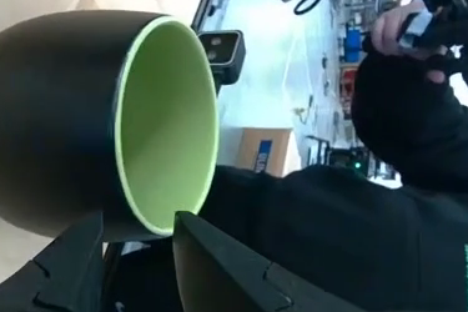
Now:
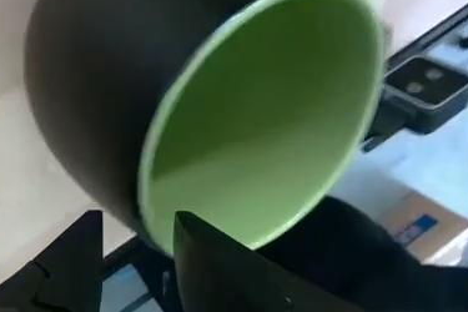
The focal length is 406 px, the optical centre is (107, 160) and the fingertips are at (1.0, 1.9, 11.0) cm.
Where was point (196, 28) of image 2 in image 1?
[102, 85]
